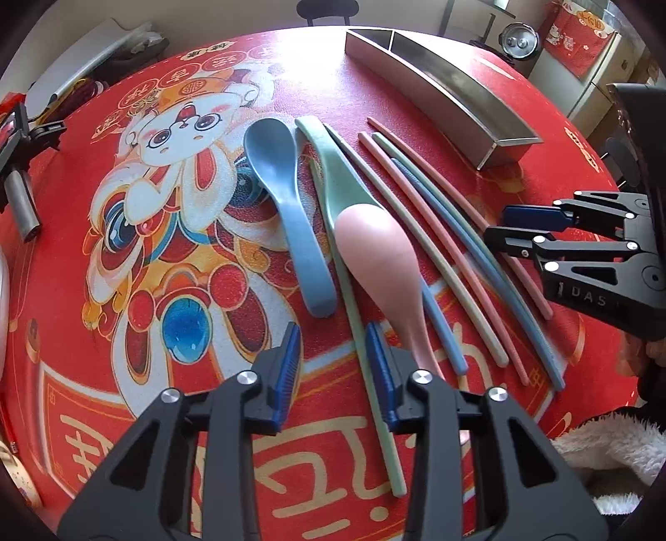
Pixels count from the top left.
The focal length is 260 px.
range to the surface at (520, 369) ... 12.6 cm
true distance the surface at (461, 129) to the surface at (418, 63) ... 18.6 cm
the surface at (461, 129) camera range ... 18.4 cm
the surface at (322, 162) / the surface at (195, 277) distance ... 10.9 cm
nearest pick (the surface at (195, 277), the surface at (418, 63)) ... the surface at (195, 277)
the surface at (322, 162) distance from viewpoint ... 15.9 cm
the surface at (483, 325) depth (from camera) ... 13.5 cm
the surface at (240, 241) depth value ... 15.3 cm
